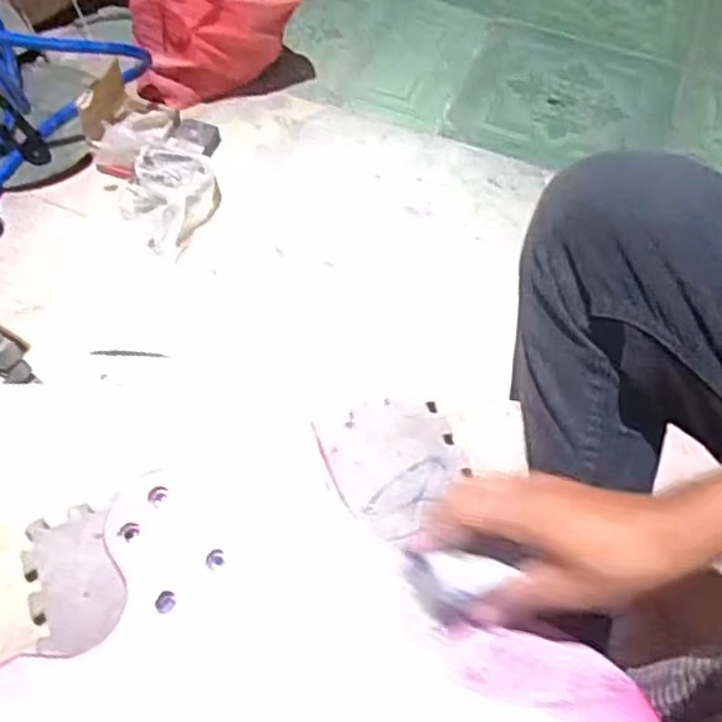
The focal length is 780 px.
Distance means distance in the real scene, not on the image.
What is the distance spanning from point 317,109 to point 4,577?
40.87 inches

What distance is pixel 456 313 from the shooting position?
1.203 m

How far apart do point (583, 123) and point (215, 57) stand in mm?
645

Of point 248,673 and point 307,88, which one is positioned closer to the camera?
point 248,673

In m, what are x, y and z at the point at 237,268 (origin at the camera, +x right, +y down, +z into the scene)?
(-0.186, -0.142, 1.189)

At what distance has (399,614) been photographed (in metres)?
0.470

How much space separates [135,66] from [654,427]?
3.579 feet

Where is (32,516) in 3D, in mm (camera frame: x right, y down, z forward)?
(-224, 106, 541)

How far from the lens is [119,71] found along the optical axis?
1.280 metres

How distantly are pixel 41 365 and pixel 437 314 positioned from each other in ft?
1.868

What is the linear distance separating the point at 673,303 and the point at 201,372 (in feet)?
2.394

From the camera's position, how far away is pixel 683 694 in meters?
0.708

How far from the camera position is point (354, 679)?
0.453 meters

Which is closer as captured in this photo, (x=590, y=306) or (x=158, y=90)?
(x=590, y=306)

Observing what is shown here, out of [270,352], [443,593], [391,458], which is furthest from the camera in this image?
[270,352]

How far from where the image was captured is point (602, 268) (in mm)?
484

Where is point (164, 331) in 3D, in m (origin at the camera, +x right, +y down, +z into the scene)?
(-0.279, -0.043, 1.118)

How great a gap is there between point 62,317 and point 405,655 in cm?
84.1

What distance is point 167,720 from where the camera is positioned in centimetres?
44.2

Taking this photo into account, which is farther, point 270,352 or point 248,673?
point 270,352

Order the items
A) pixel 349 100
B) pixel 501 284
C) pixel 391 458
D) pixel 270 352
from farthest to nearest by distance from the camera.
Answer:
1. pixel 349 100
2. pixel 501 284
3. pixel 270 352
4. pixel 391 458

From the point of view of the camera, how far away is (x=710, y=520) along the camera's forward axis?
39.6 centimetres

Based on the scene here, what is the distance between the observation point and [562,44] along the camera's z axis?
1483 millimetres
